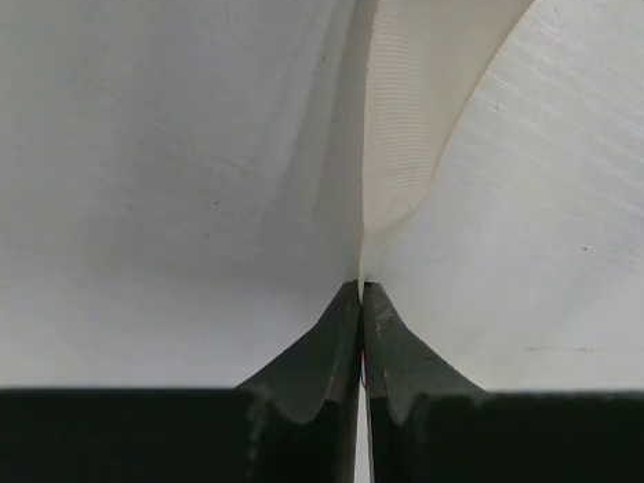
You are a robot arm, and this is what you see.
Q1. Which is at a greater distance from the camera, the point at (515, 126) or the point at (508, 378)?
A1. The point at (508, 378).

Q2. How far does the camera sit from the point at (33, 62)?
A2. 115 mm.

Q3. What distance separates the point at (578, 101) from the camera?
A3. 110 mm.

Q4. I'd like the distance from the camera to the point at (468, 345).
A4. 163 mm.

Q5. Can you estimate how far the point at (564, 331) is from the point at (508, 378)?
A5. 27 mm.

Q6. Could you estimate how far the point at (564, 331) is from the camera?
A6. 156 mm.

